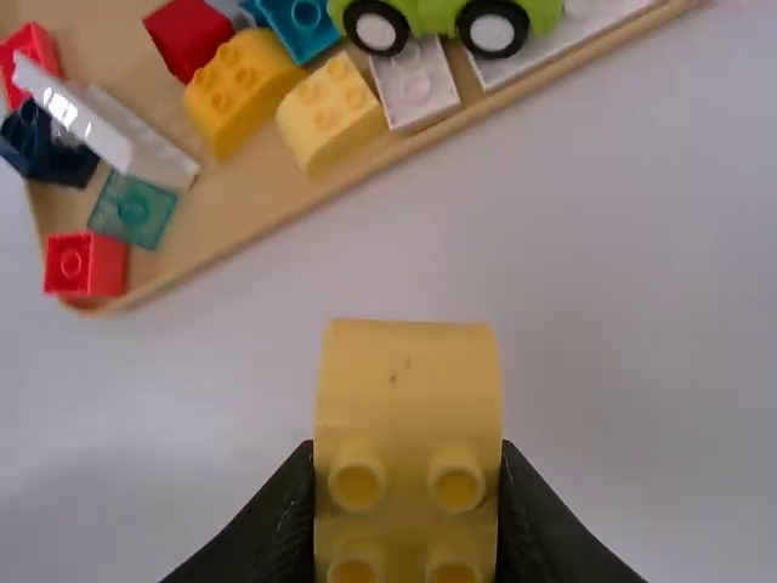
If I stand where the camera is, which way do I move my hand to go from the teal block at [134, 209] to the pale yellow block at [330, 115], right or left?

right

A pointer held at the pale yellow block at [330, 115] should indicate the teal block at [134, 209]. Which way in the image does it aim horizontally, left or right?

left

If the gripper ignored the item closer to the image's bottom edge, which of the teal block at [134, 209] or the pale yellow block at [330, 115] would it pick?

the pale yellow block

